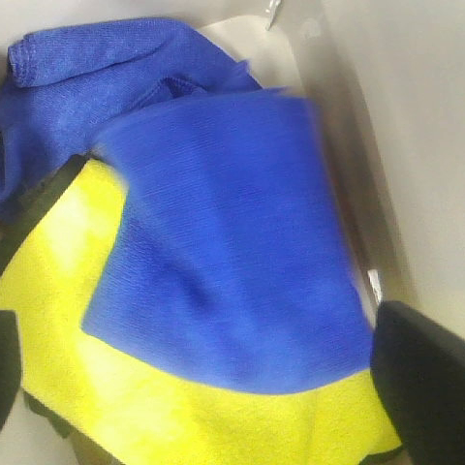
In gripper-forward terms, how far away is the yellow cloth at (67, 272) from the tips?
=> Something like 13.6 centimeters.
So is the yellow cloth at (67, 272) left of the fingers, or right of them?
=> Left, no doubt.
